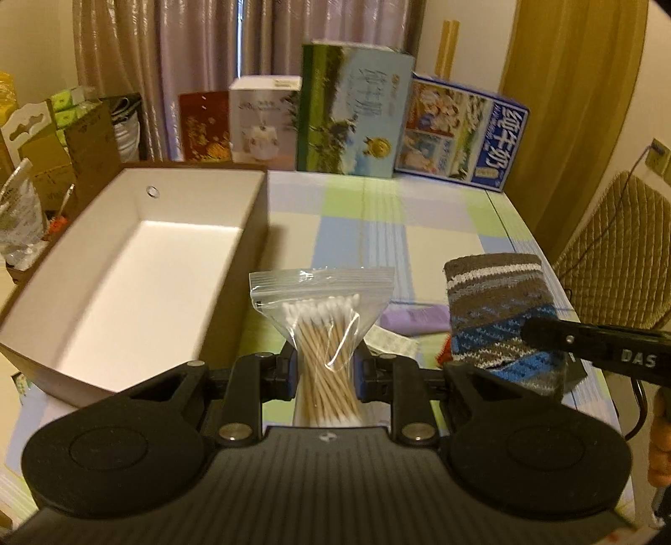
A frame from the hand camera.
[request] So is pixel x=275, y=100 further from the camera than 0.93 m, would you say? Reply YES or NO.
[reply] NO
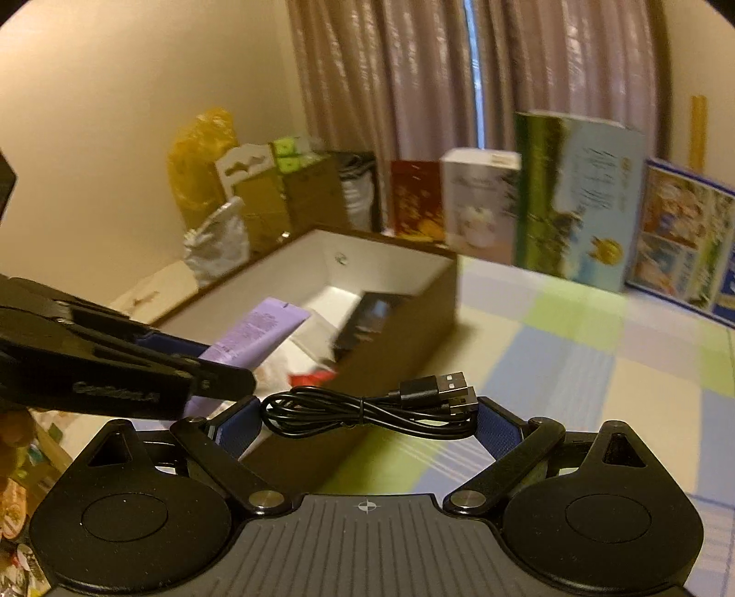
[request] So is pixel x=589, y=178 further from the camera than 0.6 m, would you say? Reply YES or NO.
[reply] NO
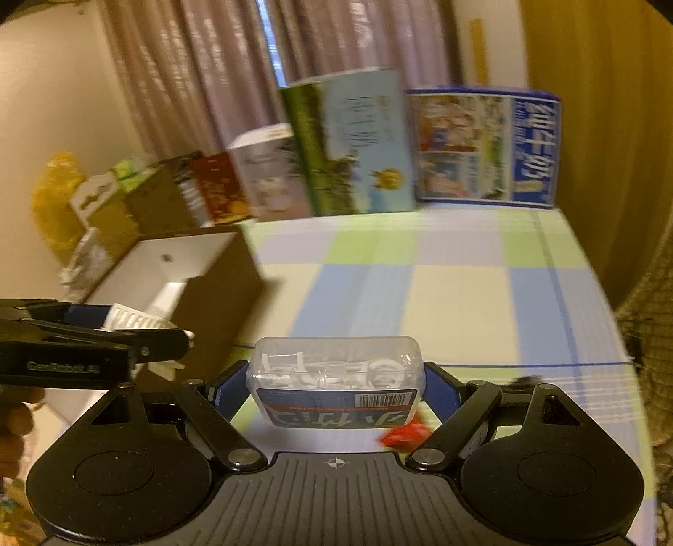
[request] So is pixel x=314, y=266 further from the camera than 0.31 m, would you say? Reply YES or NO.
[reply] YES
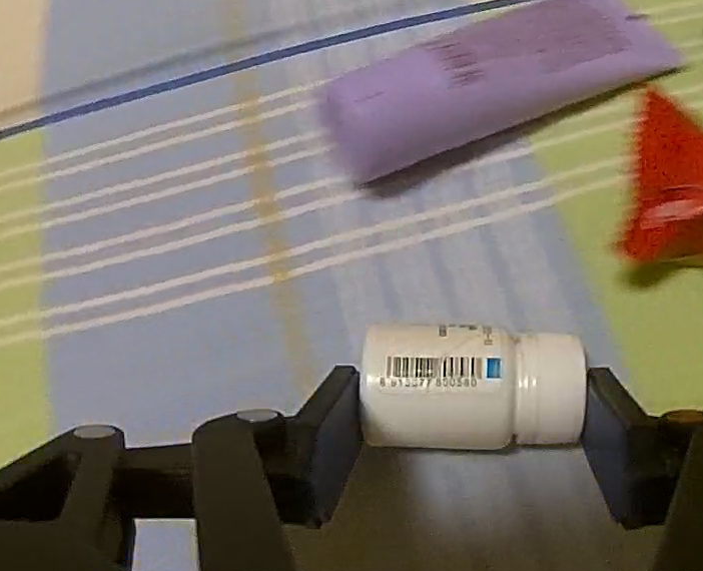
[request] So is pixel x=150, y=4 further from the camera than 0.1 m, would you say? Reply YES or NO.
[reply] YES
